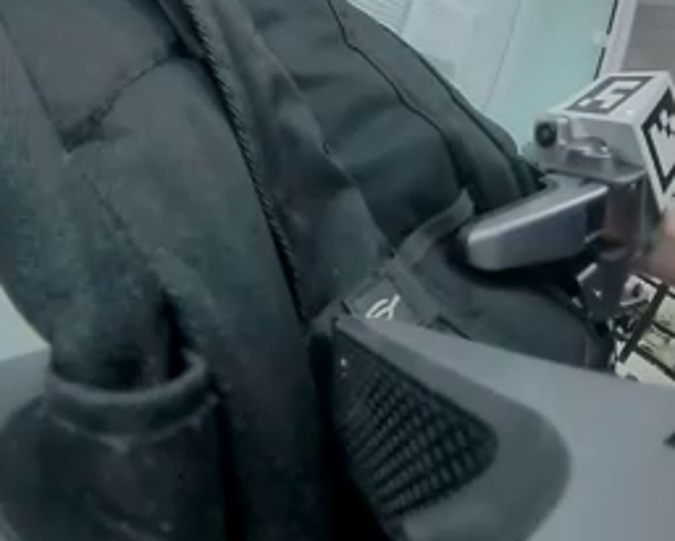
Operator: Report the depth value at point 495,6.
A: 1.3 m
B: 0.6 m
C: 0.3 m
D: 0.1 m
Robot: A: 1.3 m
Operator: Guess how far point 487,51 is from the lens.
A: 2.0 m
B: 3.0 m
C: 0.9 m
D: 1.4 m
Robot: D: 1.4 m
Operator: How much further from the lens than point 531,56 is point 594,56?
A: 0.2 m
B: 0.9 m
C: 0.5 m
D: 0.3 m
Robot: D: 0.3 m
